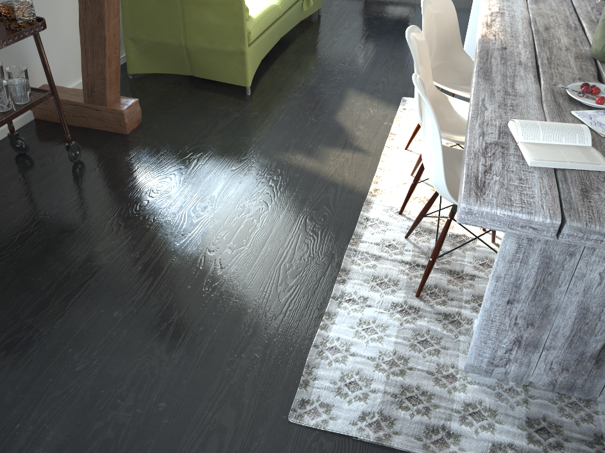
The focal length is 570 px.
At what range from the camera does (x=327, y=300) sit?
2188 millimetres

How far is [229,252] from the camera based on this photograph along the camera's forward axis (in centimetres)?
241

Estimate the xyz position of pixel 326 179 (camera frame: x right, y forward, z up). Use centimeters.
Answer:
(13, 294, 24)

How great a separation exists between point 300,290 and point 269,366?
398 millimetres

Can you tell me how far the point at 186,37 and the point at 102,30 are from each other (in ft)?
2.72

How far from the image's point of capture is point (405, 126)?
136 inches

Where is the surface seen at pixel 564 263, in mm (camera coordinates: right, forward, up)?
(731, 1585, -104)

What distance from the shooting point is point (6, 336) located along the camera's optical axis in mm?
1984

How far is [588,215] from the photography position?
1.31 m

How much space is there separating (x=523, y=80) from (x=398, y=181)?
3.30ft

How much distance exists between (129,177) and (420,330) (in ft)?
5.44

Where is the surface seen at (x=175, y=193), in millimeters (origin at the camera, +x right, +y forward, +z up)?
(-618, 2772, 159)

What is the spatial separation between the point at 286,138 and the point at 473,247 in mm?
1310

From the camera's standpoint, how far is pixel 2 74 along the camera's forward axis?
2.67 meters

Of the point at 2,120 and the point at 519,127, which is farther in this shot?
the point at 2,120

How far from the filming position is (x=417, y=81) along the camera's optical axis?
194cm

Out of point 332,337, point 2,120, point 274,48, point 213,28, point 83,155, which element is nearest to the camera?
point 332,337

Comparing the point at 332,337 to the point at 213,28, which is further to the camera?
the point at 213,28

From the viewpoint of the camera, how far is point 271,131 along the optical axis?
132 inches

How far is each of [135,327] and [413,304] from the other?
1035mm

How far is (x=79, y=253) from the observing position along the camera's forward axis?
2371mm

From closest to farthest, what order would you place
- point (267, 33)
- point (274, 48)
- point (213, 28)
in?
point (213, 28), point (267, 33), point (274, 48)

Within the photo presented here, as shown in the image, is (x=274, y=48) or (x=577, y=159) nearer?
(x=577, y=159)
